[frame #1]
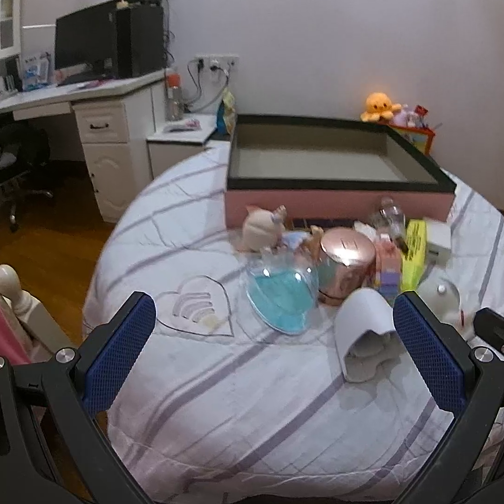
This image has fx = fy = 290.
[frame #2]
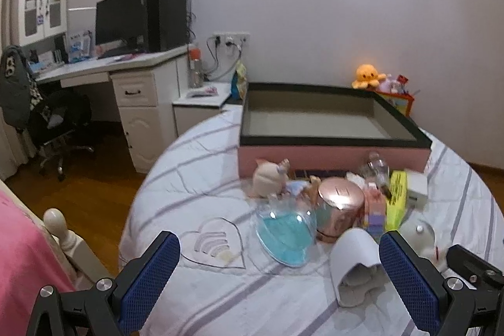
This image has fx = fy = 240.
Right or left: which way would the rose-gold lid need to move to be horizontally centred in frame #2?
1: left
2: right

1

